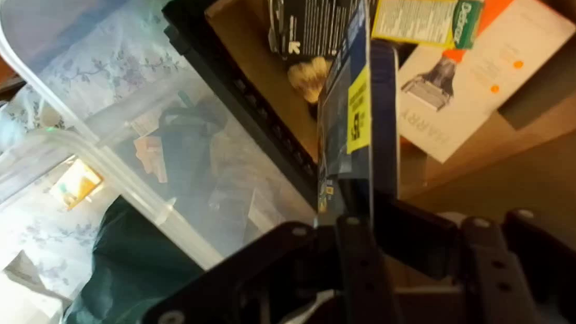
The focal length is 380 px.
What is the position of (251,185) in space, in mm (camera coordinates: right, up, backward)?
(-53, -33, -548)

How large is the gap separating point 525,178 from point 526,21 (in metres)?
0.177

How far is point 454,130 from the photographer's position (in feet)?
1.451

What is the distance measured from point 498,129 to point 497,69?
0.287 feet

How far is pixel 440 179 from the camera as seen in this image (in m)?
0.505

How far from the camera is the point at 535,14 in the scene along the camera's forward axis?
0.366 metres

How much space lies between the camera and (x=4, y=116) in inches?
25.39

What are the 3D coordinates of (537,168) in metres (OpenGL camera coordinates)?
(0.288, -0.008, -0.439)

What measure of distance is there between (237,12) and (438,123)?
0.262 meters

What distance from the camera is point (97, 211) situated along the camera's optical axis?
2.157ft

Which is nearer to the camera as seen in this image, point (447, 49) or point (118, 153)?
point (118, 153)

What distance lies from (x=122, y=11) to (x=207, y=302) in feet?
1.731

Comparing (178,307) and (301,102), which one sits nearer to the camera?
(178,307)

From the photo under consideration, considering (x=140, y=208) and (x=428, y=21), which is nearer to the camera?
(x=140, y=208)

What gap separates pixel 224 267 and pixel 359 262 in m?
0.036

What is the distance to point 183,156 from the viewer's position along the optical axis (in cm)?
53.4

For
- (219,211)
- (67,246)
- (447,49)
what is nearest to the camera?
(447,49)

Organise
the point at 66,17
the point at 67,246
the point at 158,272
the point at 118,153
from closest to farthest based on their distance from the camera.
the point at 118,153
the point at 66,17
the point at 158,272
the point at 67,246

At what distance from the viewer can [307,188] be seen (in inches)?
17.22

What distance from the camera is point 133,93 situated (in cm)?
54.2

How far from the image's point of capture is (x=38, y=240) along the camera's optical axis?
0.705 meters

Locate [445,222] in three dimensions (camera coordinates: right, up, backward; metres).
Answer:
(0.051, -0.020, -0.125)

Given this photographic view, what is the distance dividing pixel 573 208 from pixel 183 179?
47.1cm
